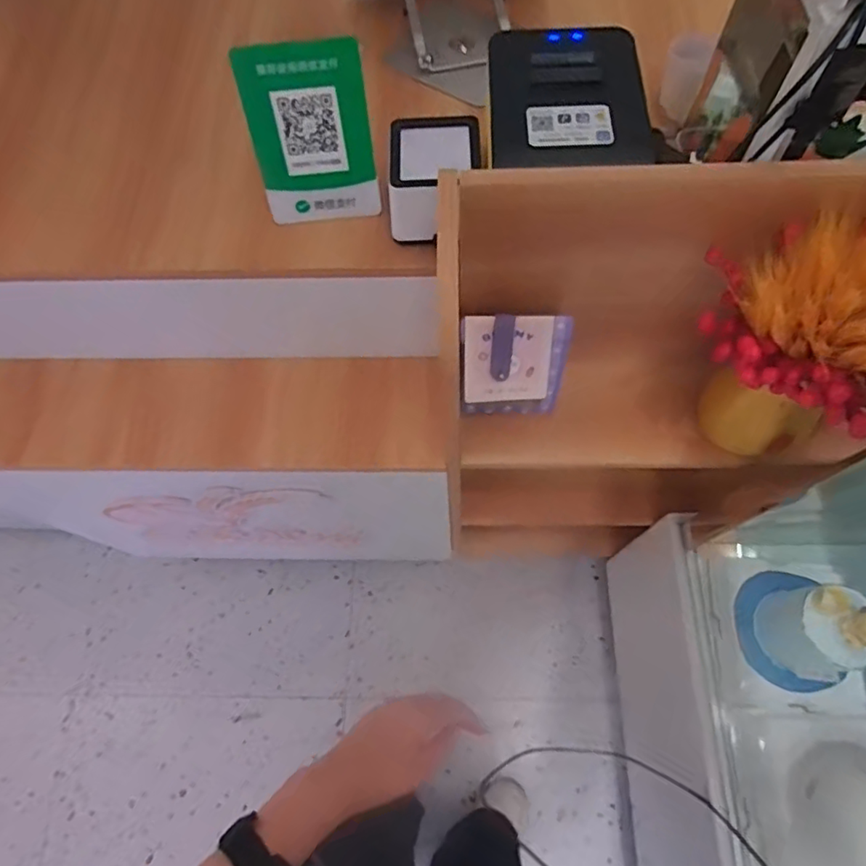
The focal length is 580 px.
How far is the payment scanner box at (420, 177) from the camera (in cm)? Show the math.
Opposite edges: (432, 117), (432, 243)
Actual size: about 12.5 cm
Size in pixels = 243 - 117 = 126 px
Depth = focal length * actual size / size in pixels = 580 * 12.5 / 126 = 57.5 cm
